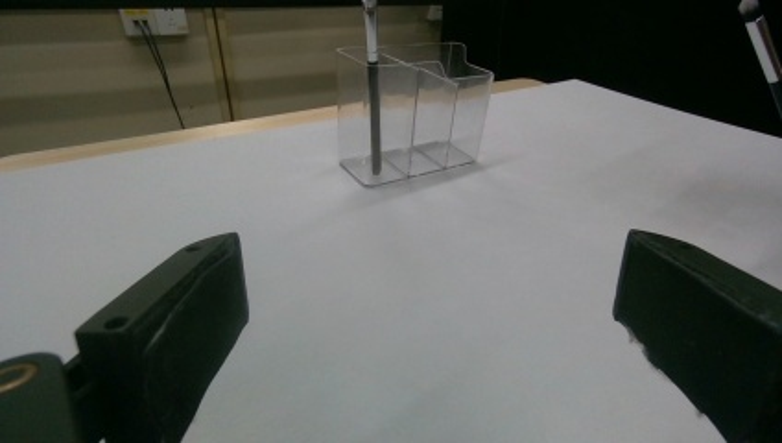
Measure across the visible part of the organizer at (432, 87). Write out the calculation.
Real size ≈ 13.2 cm
Opposite edges: (339, 117), (486, 111)
Size in pixels = √((486 - 339)² + (117 - 111)²) = 147 px
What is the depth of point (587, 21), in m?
1.148
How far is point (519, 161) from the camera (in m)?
0.402
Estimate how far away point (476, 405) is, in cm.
18.0
